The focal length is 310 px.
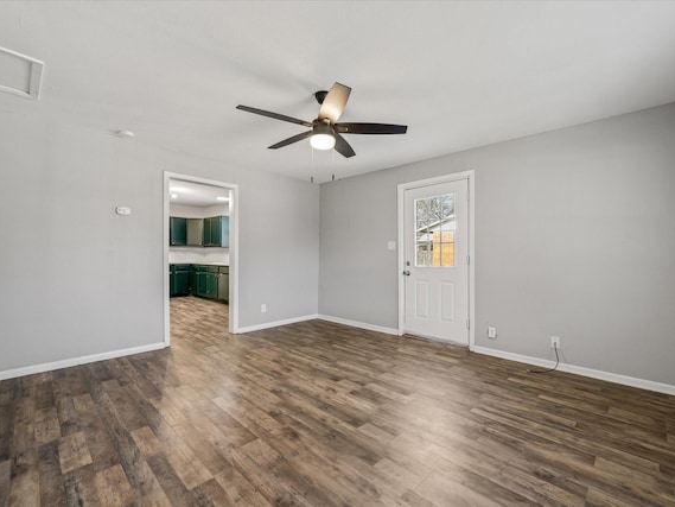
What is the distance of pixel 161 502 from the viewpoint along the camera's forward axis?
1507 mm

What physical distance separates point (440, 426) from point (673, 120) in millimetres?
3299

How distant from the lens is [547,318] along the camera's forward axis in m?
3.36

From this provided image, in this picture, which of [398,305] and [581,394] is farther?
[398,305]

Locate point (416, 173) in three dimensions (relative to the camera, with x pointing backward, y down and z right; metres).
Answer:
(-4.51, -1.14, 1.14)

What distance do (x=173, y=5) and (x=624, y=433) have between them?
12.6 feet

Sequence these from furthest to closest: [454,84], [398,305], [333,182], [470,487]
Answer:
[333,182] > [398,305] > [454,84] > [470,487]

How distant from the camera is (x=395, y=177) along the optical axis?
15.7 feet

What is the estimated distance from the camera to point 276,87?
2489 mm

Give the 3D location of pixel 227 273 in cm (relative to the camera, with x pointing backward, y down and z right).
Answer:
(-710, 46, -250)

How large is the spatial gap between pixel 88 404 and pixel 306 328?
3.00 metres

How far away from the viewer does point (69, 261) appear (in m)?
3.34

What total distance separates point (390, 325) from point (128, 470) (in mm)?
3671

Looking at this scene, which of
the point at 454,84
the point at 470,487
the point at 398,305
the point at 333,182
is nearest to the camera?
the point at 470,487

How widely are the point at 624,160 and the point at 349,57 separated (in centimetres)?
279

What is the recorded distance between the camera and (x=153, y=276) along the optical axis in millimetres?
3932

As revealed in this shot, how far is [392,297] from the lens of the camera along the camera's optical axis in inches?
190

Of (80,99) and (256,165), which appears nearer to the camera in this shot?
(80,99)

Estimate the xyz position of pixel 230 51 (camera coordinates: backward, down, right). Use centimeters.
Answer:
(-208, -133, -71)

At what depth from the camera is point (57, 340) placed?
10.7 feet

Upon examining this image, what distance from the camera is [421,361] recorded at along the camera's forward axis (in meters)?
3.55

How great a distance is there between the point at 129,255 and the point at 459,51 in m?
3.94
